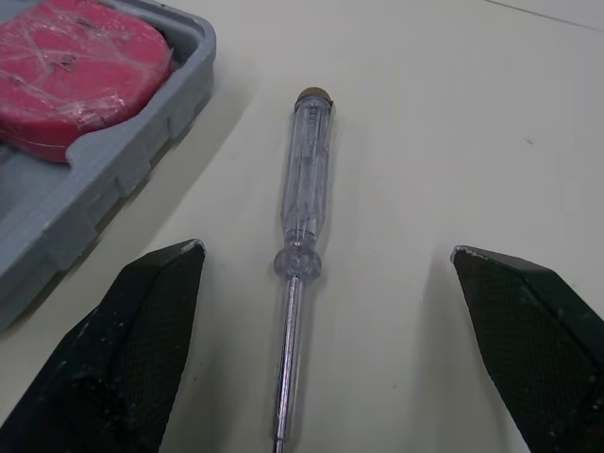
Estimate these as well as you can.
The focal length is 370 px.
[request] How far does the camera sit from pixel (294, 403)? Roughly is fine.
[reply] 9 cm
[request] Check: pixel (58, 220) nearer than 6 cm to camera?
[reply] nope
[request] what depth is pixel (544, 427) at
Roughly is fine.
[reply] 7 cm
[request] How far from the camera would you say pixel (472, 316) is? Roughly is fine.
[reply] 10 cm
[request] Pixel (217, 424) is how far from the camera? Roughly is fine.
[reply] 9 cm
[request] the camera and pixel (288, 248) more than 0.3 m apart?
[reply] nope
